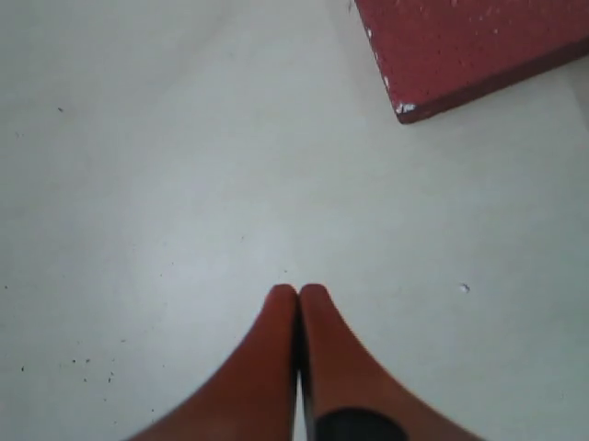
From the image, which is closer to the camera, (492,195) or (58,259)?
(492,195)

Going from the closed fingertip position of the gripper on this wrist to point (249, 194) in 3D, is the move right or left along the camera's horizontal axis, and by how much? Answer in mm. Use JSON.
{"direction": "left", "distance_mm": 33}

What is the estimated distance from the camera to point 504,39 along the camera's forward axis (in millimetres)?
249

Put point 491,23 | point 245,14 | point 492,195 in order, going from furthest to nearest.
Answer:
point 245,14, point 492,195, point 491,23

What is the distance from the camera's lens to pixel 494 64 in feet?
0.82

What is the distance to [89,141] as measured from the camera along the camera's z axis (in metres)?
0.38

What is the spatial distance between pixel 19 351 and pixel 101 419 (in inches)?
3.69

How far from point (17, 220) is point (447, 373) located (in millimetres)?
361

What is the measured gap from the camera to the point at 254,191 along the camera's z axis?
0.34 meters

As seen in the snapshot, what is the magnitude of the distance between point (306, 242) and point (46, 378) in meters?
0.25

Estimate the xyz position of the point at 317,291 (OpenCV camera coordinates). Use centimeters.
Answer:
(0.6, 2.2, 11.1)

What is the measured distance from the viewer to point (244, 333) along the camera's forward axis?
1.100 feet

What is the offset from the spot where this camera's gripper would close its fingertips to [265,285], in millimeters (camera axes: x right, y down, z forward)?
(-21, 31, 213)

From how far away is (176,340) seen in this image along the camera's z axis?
34.9 centimetres

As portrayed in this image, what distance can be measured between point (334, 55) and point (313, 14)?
0.114 feet

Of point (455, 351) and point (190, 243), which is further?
point (190, 243)

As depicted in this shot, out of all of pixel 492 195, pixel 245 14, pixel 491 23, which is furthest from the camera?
pixel 245 14

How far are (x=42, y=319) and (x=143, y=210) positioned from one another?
128 mm

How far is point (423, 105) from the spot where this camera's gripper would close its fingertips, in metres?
0.18

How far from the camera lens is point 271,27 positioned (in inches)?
13.23

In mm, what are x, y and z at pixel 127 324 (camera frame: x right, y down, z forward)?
(-130, 99, 360)

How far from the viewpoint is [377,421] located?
0.06 meters

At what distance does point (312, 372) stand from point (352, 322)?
9.71 inches

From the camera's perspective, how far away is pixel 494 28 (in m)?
0.25

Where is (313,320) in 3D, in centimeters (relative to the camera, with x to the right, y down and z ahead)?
(0.4, 2.5, 9.5)

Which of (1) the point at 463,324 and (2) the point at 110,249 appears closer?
(1) the point at 463,324

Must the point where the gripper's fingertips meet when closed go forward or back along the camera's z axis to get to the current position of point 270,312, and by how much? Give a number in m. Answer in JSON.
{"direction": "back", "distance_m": 0.022}
